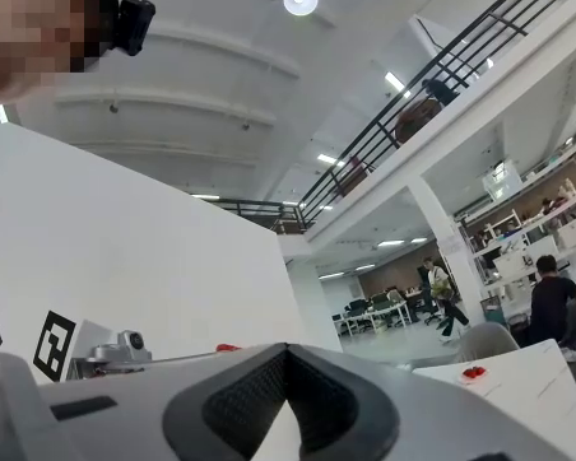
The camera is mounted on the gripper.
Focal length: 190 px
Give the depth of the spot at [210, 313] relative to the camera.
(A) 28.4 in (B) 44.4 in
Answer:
B
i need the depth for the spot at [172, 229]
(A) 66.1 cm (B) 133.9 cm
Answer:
B
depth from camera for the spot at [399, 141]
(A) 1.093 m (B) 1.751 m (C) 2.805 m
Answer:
C
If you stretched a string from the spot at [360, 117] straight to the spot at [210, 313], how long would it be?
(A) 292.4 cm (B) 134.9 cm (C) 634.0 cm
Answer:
C
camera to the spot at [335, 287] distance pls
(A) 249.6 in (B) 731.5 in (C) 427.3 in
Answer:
A
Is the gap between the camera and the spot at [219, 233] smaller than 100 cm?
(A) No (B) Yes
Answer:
A
